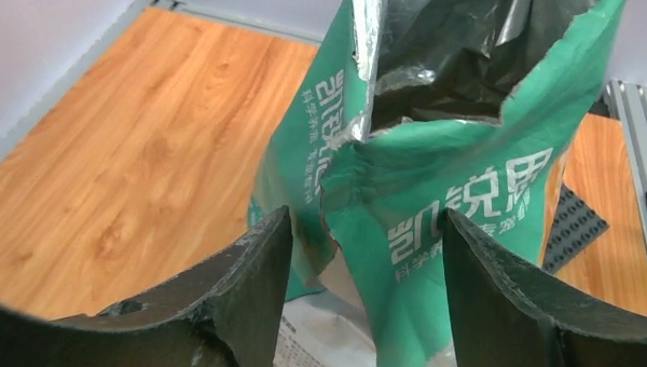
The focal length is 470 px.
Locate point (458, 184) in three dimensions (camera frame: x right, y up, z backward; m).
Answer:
(0.039, 0.000, -0.132)

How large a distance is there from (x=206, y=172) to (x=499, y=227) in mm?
422

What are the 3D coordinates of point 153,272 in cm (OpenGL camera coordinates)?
(-15.8, -8.3, -45.8)

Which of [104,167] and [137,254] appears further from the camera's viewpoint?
[104,167]

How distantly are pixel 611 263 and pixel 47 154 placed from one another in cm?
62.7

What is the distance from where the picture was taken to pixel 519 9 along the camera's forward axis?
18.3 cm

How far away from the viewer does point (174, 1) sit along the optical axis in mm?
747

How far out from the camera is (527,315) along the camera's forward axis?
7.1 centimetres

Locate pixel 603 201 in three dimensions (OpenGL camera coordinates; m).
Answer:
(0.340, -0.022, -0.534)

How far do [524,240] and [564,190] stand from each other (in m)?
0.424

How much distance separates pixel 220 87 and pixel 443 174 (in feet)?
1.721

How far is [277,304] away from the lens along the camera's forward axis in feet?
0.415

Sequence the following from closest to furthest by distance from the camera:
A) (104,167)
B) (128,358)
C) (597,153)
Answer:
1. (128,358)
2. (104,167)
3. (597,153)

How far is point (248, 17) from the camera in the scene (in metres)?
0.766

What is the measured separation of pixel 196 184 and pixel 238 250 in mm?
427

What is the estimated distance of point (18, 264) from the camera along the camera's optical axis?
1.498 feet

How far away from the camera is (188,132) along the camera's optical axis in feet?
1.846

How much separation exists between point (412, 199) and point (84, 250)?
0.425m

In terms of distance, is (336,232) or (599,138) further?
(599,138)

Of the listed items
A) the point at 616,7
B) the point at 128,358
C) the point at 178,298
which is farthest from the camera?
the point at 616,7

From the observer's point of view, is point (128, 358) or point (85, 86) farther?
point (85, 86)

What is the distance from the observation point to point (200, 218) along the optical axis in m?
0.494

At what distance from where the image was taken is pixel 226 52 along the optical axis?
0.651 metres
